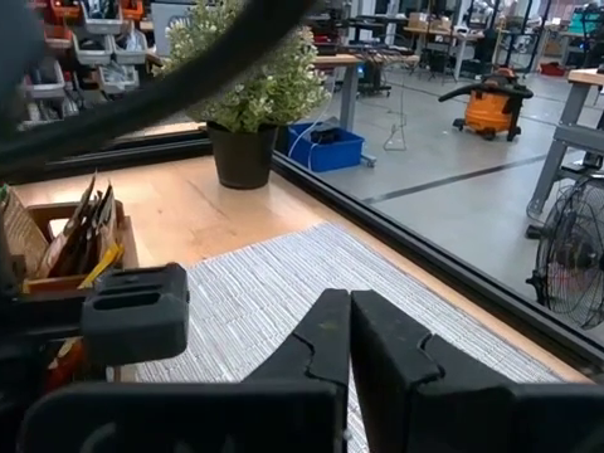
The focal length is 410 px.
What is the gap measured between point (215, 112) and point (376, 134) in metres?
3.539

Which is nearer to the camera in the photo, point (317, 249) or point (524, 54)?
point (317, 249)

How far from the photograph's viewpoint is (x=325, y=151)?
115.89 inches

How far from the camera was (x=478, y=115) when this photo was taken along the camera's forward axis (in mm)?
3758

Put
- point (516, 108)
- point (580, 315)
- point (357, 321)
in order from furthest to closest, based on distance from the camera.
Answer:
point (516, 108)
point (580, 315)
point (357, 321)

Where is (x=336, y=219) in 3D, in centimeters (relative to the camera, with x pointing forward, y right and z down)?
(46.0, 3.9, -0.8)

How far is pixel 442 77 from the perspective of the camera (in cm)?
527.2

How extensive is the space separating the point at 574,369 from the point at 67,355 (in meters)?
0.308

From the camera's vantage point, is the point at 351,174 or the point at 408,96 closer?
the point at 351,174

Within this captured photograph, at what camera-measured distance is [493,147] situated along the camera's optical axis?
3.620 meters

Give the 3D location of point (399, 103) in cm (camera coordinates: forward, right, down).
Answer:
(489.9, 117.6, -147.6)

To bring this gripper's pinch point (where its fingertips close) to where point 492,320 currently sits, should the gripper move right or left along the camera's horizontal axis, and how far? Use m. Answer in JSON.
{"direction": "right", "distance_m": 0.140}

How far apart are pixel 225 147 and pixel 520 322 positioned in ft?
1.157

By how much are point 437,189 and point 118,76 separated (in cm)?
200.3

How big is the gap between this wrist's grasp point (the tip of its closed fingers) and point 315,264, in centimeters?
27.0

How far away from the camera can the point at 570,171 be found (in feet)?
7.925

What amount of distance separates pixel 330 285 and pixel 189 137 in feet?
1.281

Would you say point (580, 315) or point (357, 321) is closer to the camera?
point (357, 321)

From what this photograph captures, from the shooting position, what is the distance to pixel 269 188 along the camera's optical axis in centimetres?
52.8

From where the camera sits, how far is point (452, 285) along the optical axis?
35.6 centimetres

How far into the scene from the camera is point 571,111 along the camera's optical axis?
2229 mm

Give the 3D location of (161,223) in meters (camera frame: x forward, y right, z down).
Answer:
(0.433, -0.148, -0.003)

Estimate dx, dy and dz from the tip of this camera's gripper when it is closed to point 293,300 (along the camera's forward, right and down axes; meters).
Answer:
(0.224, -0.019, 0.041)

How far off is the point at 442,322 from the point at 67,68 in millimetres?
2131

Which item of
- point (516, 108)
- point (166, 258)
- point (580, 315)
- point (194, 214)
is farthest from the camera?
point (516, 108)

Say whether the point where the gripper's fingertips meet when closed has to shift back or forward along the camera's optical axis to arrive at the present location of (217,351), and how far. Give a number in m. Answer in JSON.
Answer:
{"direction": "forward", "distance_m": 0.170}

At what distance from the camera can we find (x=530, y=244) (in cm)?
215.0
